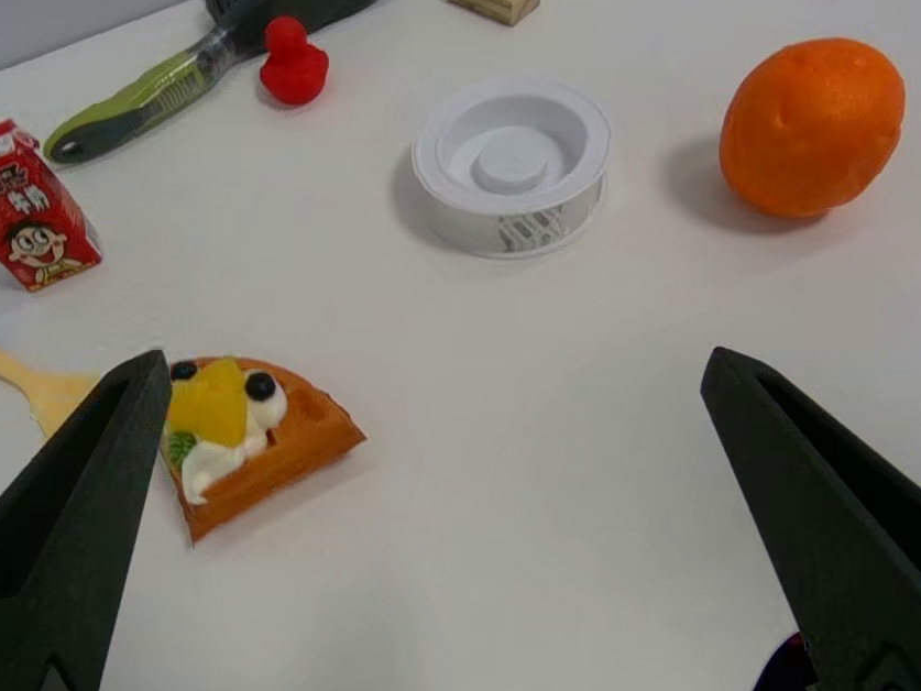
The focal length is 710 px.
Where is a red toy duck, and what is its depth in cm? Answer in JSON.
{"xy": [296, 65], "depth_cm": 45.4}
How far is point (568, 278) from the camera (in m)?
0.359
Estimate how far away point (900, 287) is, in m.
0.322
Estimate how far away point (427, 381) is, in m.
0.343
